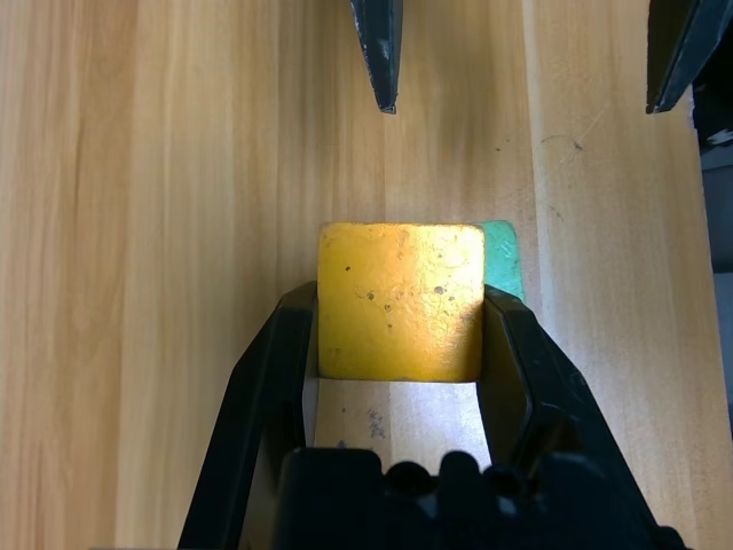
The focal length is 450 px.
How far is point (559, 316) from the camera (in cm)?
22.9
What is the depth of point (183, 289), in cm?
23.4
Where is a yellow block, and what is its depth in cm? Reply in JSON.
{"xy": [401, 285], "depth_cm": 10.8}
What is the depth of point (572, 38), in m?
0.25
